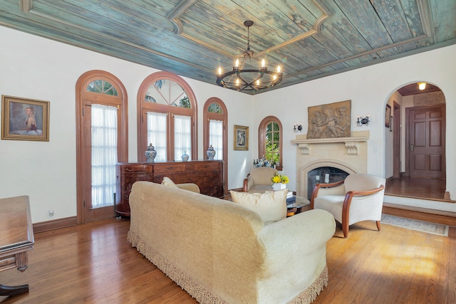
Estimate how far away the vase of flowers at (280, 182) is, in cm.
347.7
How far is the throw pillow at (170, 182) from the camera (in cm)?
270.9
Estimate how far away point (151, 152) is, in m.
4.26
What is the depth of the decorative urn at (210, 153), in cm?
526.2
